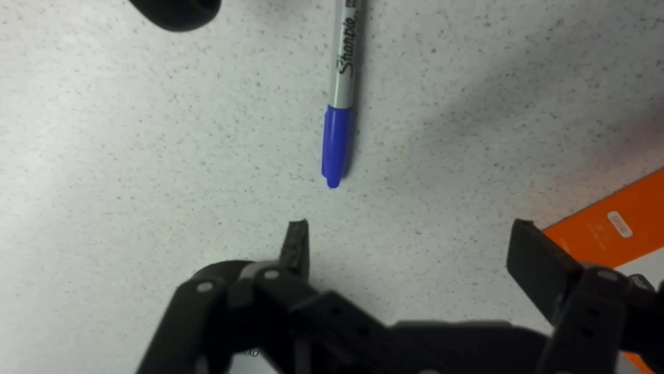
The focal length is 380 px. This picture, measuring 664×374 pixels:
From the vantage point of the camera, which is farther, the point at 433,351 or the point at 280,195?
the point at 280,195

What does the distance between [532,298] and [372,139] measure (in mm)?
103

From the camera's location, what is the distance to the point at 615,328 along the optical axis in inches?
3.41

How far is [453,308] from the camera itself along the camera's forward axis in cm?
27.2

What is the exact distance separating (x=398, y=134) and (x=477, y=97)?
4.1 cm

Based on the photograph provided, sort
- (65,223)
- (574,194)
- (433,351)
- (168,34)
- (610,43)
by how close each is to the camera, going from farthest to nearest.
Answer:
(65,223) → (574,194) → (168,34) → (610,43) → (433,351)

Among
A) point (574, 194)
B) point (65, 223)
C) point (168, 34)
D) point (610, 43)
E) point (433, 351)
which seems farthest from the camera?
point (65, 223)

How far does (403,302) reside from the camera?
0.27 metres

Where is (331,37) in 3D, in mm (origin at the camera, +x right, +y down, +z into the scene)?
(-1, -68, 172)

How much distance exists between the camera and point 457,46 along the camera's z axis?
0.550 feet

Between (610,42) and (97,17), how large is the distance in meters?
0.23

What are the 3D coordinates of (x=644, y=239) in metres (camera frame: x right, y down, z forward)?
(0.146, 0.024, 0.181)

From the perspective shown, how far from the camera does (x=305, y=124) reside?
19.9 cm

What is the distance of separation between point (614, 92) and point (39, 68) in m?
0.28

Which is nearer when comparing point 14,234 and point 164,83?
point 164,83

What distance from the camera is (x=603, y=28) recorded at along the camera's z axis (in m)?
0.16

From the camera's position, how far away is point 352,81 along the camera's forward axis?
0.18 m

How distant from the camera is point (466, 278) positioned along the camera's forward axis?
252mm

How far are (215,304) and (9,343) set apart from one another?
0.42 metres

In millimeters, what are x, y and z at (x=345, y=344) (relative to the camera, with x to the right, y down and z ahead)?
(2, 33, 82)

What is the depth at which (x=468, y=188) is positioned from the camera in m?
0.21

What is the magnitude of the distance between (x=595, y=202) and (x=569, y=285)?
11.0cm

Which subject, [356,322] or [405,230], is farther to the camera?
[405,230]
